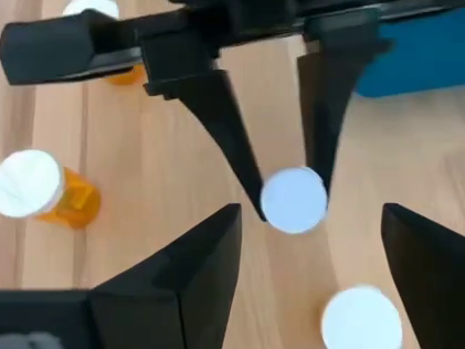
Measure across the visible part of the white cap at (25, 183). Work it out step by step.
Physical size ~ 4.4 cm
Opposite edges: (25, 150), (25, 217)
Size in pixels = 217 - 150 = 67 px
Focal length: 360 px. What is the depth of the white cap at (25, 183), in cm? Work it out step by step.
Depth = focal length * physical size / size in pixels = 360 * 4.4 / 67 = 23.6 cm
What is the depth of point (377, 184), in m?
0.292
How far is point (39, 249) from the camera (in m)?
0.275
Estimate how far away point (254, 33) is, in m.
0.139
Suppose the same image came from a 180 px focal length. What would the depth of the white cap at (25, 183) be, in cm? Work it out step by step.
Depth = focal length * physical size / size in pixels = 180 * 4.4 / 67 = 11.8 cm
